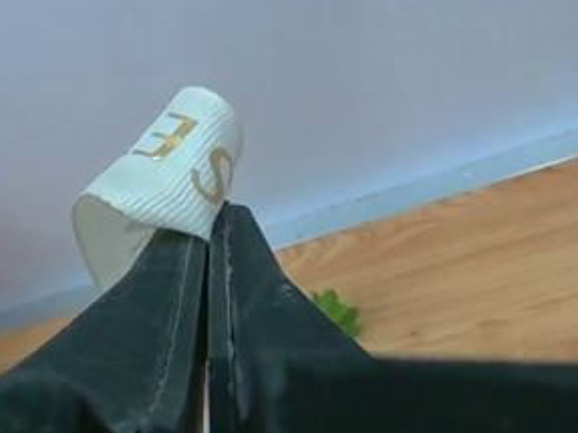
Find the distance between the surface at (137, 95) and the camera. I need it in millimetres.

Around 546 mm.

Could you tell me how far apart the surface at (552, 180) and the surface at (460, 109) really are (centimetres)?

Somewhere around 7.9 cm.

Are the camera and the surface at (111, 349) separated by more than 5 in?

No.

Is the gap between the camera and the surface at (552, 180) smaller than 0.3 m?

No.

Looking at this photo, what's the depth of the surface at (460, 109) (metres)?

Close to 0.584 m.

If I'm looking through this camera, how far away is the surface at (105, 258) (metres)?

Close to 0.135 m.

